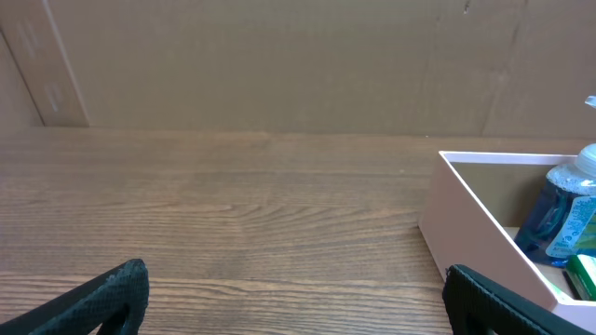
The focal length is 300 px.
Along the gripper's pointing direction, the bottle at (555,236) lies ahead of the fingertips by 0.168 meters.
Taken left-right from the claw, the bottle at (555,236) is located 0.255 meters right.
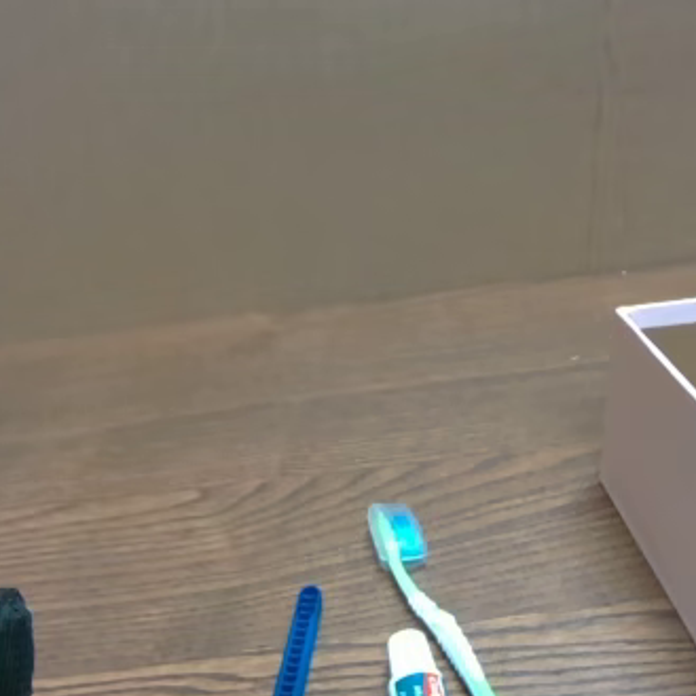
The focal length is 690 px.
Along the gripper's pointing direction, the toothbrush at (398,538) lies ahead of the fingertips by 0.193 meters.
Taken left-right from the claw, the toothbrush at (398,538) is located 0.012 meters right.
